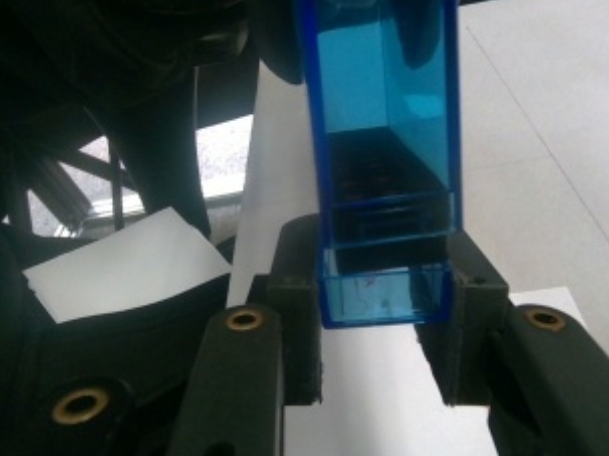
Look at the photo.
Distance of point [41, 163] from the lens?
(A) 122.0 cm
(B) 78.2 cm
(A) 122.0 cm

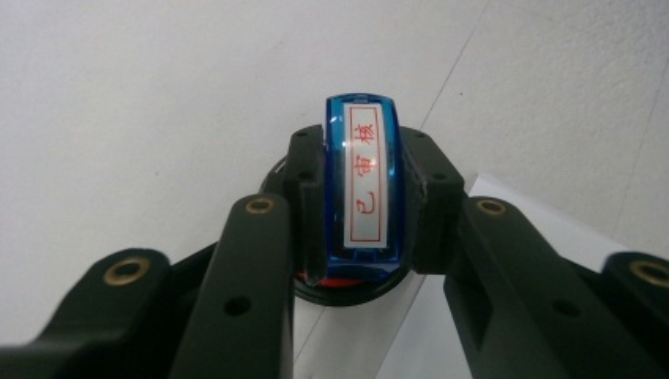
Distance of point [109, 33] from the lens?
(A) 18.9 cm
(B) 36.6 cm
(A) 18.9 cm

